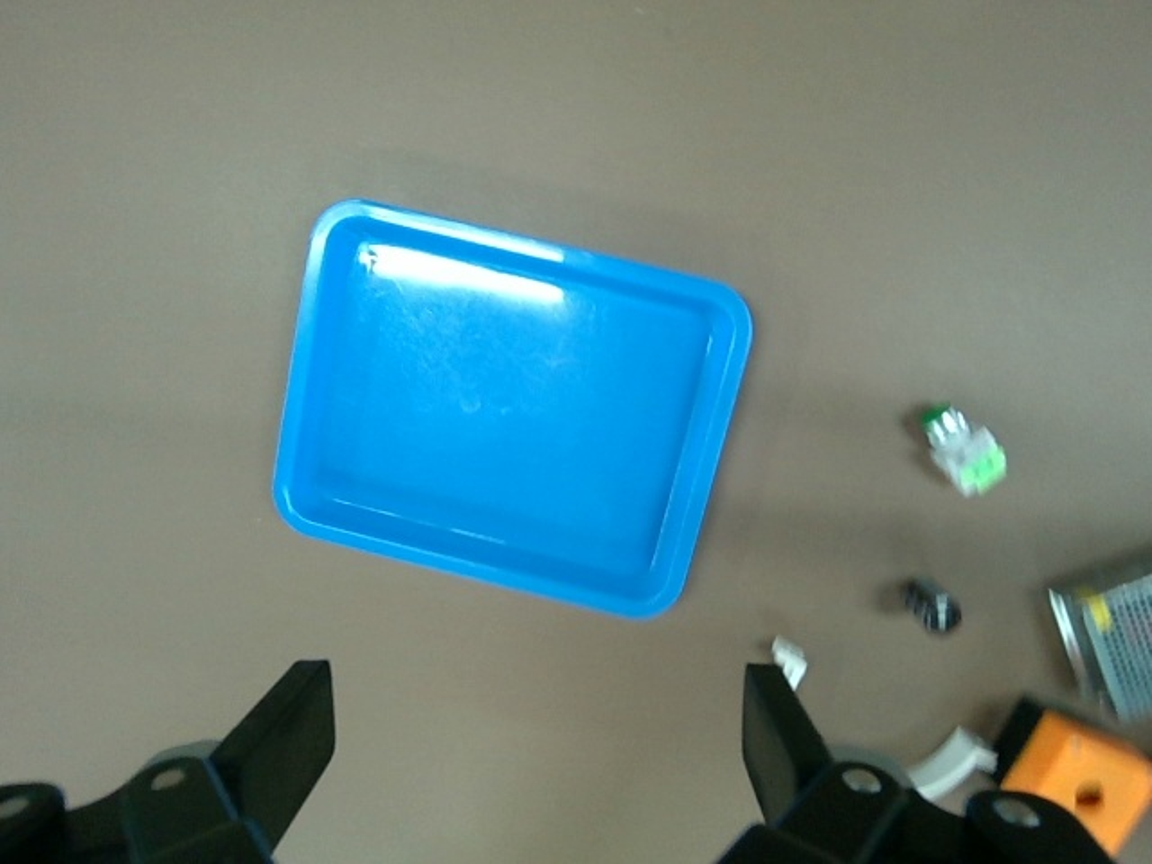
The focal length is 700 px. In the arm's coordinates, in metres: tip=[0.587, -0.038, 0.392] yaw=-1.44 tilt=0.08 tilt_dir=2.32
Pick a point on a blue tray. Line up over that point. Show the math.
Blue tray: pixel (510, 404)
Spot straight below the gripper: (602, 450)
Offset right in the picture ≈ -0.072 m
Offset up in the picture ≈ 0.039 m
Picture right, in the arm's axes = (cos(yaw), sin(yaw)) = (cos(-1.44), sin(-1.44)) = (0.130, -0.991)
Picture up, in the arm's axes = (-sin(yaw), cos(yaw)) = (0.991, 0.130)
Move = offset right * picture right + offset up * picture up = -0.072 * (0.130, -0.991) + 0.039 * (0.991, 0.130) = (0.029, 0.076) m
Target = tip + move = (0.587, -0.038) + (0.029, 0.076) = (0.616, 0.038) m
Distance to move = sqrt(0.029^2 + 0.076^2) = 0.081 m
Lined up already (within 0.02 m)? 0.081 >= 0.02, so no
